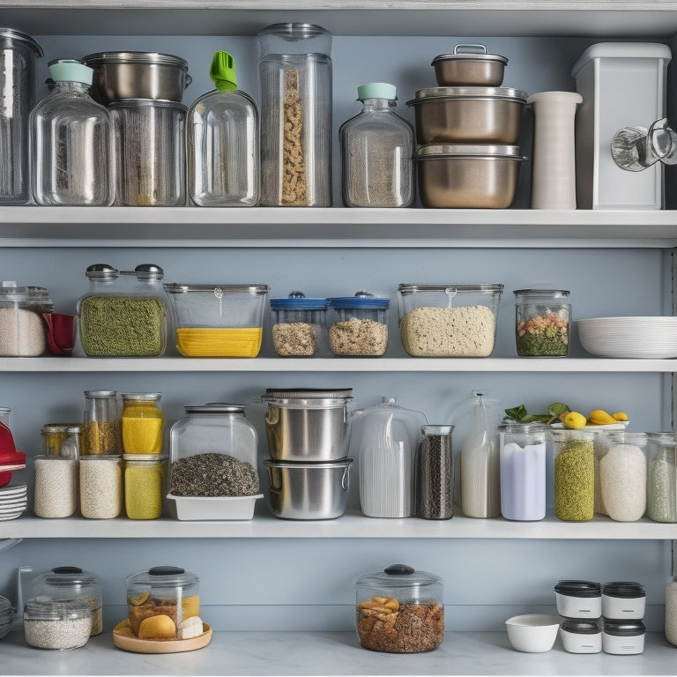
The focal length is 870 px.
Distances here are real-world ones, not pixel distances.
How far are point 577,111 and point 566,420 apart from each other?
702 mm

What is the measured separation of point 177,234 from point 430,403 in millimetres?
708

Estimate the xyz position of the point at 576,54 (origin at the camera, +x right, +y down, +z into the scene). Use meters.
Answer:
(0.56, -0.67, 2.07)

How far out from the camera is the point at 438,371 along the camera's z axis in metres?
1.98

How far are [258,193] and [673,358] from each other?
3.15ft

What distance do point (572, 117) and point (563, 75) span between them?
22 centimetres

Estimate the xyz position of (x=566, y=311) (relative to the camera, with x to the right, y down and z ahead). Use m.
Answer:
(0.50, -0.06, 1.90)

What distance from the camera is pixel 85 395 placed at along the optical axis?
1.97 m

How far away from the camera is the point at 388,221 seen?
1.80 m

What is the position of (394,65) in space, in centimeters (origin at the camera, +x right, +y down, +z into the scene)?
(13, -65, 207)

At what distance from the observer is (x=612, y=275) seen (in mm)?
2082

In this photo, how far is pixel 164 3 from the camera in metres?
1.81

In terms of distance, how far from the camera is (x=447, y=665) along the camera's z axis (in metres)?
1.79

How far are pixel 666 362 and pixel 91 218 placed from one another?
1.23 metres

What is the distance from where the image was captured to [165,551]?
81.9 inches

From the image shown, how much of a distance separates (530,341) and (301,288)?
1.82ft

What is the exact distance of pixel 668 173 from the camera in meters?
2.00

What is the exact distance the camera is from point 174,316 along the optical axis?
1887mm
